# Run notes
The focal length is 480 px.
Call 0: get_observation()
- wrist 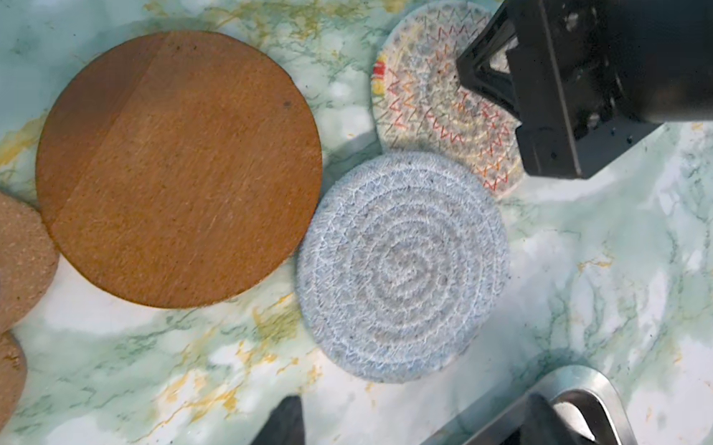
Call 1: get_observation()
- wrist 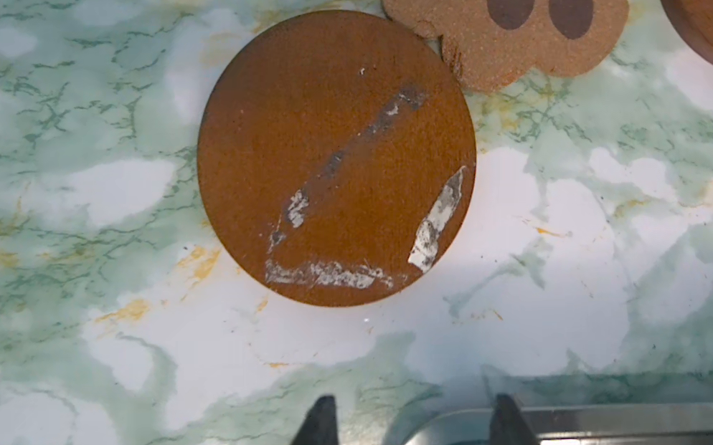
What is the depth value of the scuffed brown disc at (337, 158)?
194mm

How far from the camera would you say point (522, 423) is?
88mm

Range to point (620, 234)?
211mm

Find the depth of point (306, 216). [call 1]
199mm

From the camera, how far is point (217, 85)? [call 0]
212mm

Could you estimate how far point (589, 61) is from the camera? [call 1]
193mm

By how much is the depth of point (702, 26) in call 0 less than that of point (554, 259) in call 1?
96mm

